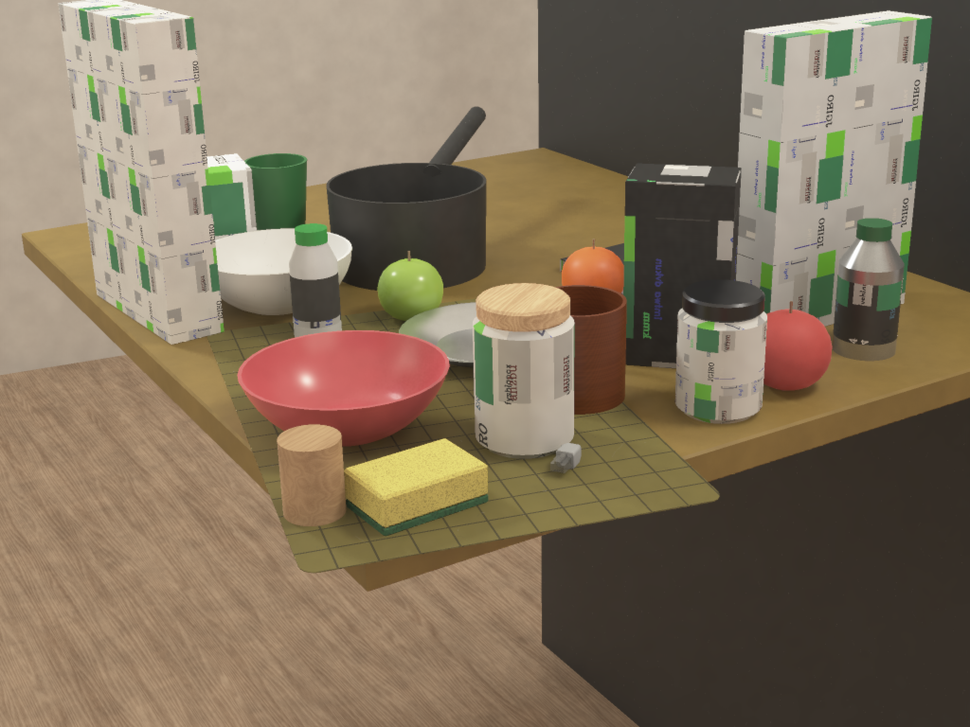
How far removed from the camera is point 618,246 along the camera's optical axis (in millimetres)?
1514

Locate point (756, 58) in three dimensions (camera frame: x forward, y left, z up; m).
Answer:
(1.207, -0.236, 0.266)

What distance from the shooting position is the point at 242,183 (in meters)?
1.432

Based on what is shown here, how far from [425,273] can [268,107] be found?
92.66 inches

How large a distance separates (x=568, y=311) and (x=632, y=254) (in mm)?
176

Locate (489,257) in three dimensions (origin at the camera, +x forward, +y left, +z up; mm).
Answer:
(1536, -5, 118)

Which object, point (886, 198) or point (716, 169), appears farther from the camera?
point (886, 198)

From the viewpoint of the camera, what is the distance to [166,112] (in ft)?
4.036

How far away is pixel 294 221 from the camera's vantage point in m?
1.505

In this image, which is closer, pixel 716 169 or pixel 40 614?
pixel 716 169

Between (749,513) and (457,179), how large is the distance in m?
0.595

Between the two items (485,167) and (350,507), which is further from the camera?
(485,167)

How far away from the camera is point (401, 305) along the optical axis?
131.8 centimetres

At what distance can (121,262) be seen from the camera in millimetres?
1357

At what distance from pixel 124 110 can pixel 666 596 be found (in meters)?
1.093

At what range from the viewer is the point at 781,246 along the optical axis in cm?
124.6

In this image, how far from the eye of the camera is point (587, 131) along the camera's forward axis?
1.909 metres
